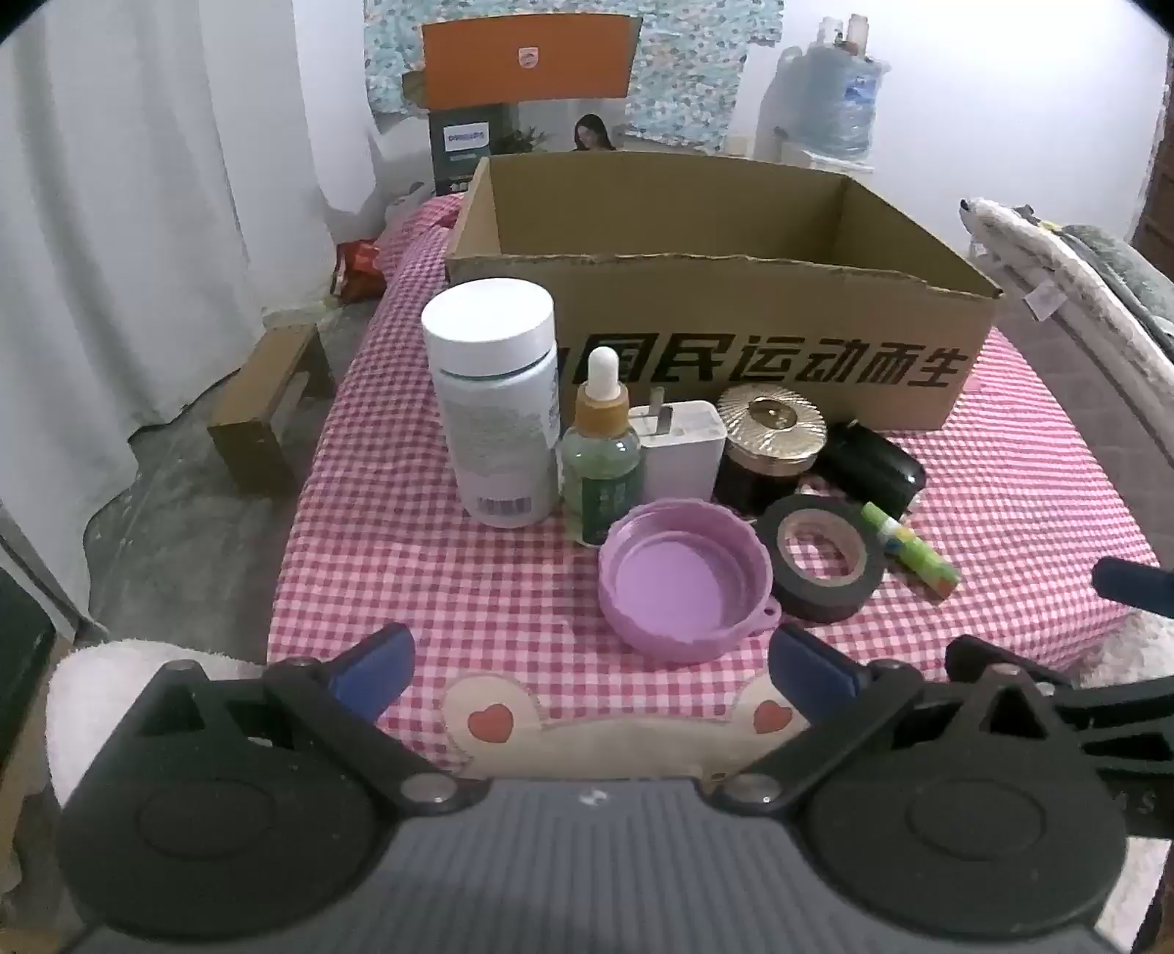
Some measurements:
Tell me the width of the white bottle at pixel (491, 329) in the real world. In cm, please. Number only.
4.8
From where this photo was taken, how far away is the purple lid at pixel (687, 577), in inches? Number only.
9.3
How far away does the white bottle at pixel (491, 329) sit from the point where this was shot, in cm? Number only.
18.9
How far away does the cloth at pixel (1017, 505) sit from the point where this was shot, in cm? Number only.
27.4
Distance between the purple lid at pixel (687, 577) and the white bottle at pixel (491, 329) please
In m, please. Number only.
0.132
